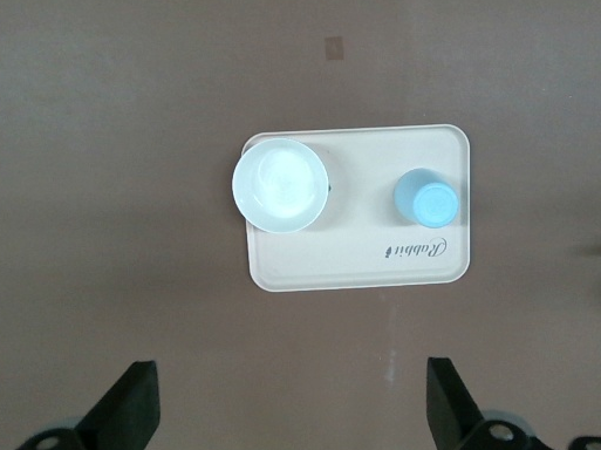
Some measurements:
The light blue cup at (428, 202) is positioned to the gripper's right.
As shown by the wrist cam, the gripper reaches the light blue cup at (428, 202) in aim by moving up.
